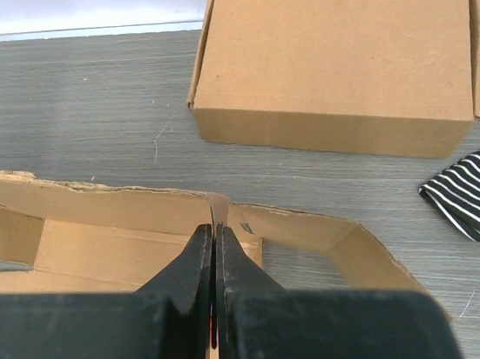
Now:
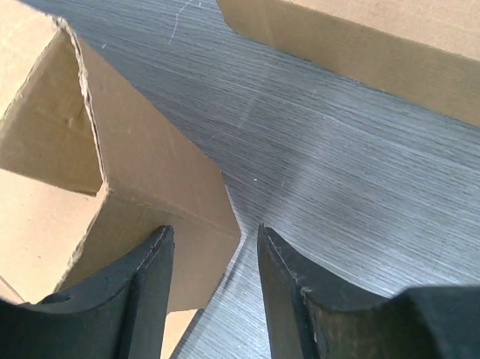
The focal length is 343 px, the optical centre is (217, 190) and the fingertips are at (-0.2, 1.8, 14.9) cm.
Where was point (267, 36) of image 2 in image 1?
[237, 137]
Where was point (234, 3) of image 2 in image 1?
[213, 121]
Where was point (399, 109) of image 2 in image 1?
[338, 158]
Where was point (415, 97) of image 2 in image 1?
[346, 148]
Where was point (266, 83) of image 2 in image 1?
[244, 168]
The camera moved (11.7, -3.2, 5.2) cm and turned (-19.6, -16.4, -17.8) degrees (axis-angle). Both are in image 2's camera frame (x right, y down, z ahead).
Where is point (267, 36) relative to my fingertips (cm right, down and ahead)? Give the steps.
Same point in image 1: (237, 137)
Lens distortion: small
Corrected for the turn = (237, 137) rotated by (19.6, 16.4, 17.8) degrees = (388, 25)
Disparity in x = 388 - 267 = 121 px
Pixels from centre = 388 - 217 = 171 px
Depth = (focal length * move right - pixels from centre * move ahead) / disparity = (343 * 11.7 - 171 * 5.2) / 121 = (4013.1 - 889.2) / 121 = 3123.9 / 121 = 25.8 cm
Right of the camera = (x - centre x) * depth / focal length = (267 - 217) * 25.8 / 343 = 3.8 cm
Down from the camera = (y - centre y) * depth / focal length = (36 - 190) * 25.8 / 343 = -11.6 cm
From the fingertips = (right, down, depth) - fingertips = (3.8, -11.6, 25.8) - (-0.2, 1.8, 14.9) = (4.0, -13.4, 10.9) cm
Is that point where the fingertips would close? no
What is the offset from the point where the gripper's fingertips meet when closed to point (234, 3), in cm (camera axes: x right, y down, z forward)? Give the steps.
Same point in image 1: (213, 121)
Lens distortion: small
Corrected for the turn = (213, 121) rotated by (19.6, 16.4, 17.8) degrees = (367, -2)
Disparity in x = 367 - 234 = 133 px
Pixels from centre = 367 - 217 = 150 px
Depth = (focal length * move right - pixels from centre * move ahead) / disparity = (343 * 11.7 - 150 * 5.2) / 133 = (4013.1 - 780) / 133 = 3233.1 / 133 = 24.3 cm
Right of the camera = (x - centre x) * depth / focal length = (234 - 217) * 24.3 / 343 = 1.2 cm
Down from the camera = (y - centre y) * depth / focal length = (3 - 190) * 24.3 / 343 = -13.2 cm
From the fingertips = (right, down, depth) - fingertips = (1.2, -13.2, 24.3) - (-0.2, 1.8, 14.9) = (1.4, -15.0, 9.4) cm
Is that point where the fingertips would close? no
